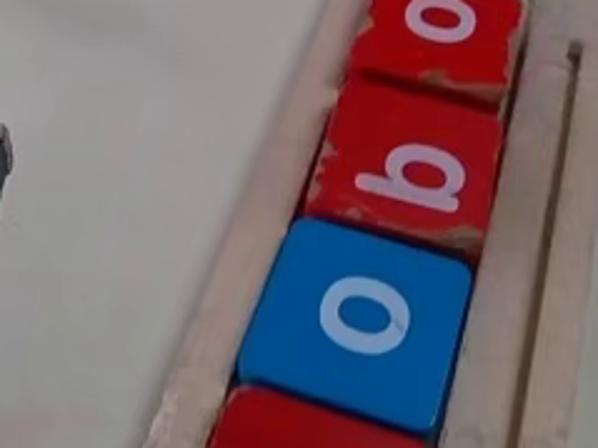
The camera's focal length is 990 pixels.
[request] The blue block @ 354,331 is how far from the camera? Measure in centimetres.
[reply] 15.1
[request] Could you tell me the width of the blue block @ 354,331? Measure in centimetres.
[reply] 3.1
